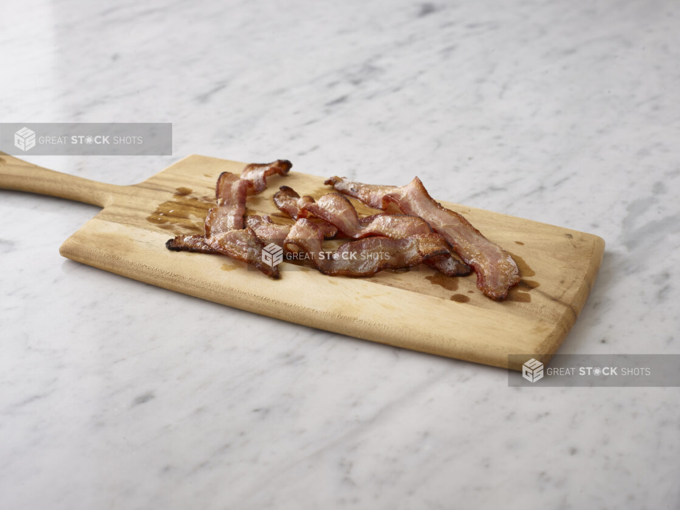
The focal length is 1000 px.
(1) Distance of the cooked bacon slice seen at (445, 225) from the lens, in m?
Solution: 0.71 metres
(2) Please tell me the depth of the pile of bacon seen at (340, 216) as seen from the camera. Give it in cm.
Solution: 71 centimetres
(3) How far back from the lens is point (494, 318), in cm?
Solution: 63 centimetres
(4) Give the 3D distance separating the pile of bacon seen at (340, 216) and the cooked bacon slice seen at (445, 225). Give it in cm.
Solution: 7 centimetres
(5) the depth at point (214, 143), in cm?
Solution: 92 centimetres
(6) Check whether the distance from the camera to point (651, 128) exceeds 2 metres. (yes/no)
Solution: no
